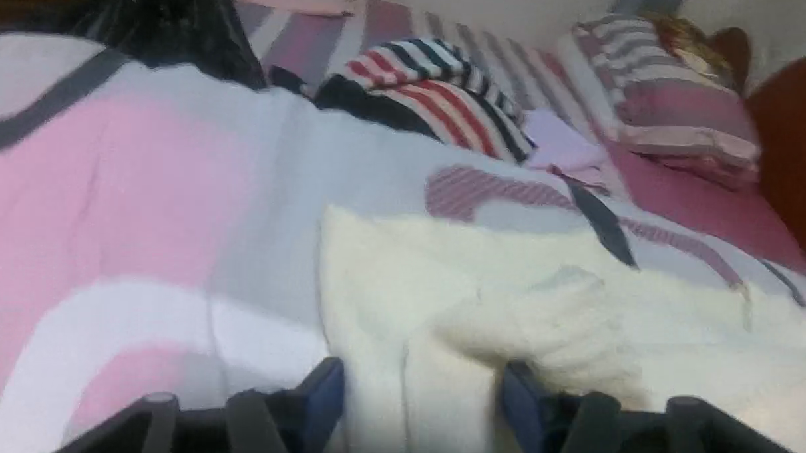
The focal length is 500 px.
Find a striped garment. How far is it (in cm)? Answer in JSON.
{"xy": [415, 84], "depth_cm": 70.1}
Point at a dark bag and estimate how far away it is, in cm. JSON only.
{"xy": [168, 9], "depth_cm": 51.7}
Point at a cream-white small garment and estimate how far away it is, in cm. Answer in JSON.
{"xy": [426, 306], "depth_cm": 18.2}
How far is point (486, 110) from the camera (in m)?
0.711
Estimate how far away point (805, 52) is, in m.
1.200
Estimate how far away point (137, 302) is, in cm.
14.5
